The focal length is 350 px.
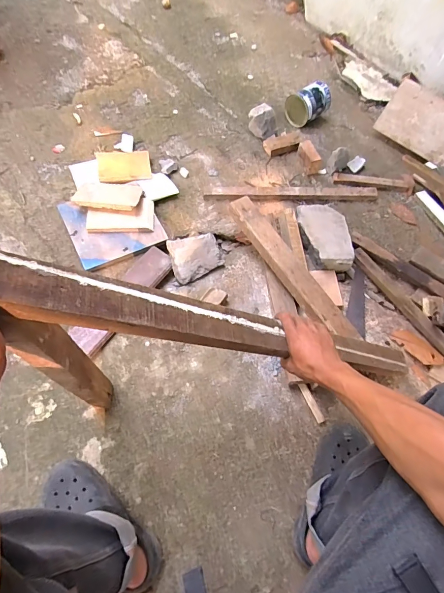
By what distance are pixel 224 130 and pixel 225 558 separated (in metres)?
1.25

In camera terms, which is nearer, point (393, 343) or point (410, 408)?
point (410, 408)

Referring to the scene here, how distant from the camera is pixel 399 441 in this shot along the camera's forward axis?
369 millimetres

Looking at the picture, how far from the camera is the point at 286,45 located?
1.49m

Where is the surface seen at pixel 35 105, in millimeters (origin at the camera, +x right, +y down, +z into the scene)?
(-689, -708, 1297)

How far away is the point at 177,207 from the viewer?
110.4cm

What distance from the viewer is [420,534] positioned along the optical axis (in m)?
0.36

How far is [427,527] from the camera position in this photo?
0.36m

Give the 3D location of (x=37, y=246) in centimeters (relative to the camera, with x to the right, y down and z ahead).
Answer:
(-52.9, -14.2, 100.4)

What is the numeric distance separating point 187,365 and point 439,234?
2.792 ft

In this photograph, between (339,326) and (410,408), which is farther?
(339,326)

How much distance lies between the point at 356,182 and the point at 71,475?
1.13 m

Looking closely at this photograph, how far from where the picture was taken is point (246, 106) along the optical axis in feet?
4.31

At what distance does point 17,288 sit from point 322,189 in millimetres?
976

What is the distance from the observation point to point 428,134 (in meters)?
1.15

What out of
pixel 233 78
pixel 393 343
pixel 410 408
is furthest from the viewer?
pixel 233 78

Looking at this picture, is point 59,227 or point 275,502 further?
point 59,227

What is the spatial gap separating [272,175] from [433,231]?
0.53 m

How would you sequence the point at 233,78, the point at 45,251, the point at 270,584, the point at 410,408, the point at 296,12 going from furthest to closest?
the point at 296,12 → the point at 233,78 → the point at 45,251 → the point at 270,584 → the point at 410,408

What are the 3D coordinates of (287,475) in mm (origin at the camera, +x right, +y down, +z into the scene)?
(144, 392, 767)

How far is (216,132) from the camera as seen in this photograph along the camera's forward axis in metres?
1.25

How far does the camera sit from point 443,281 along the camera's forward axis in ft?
3.18

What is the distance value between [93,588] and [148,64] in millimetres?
1646
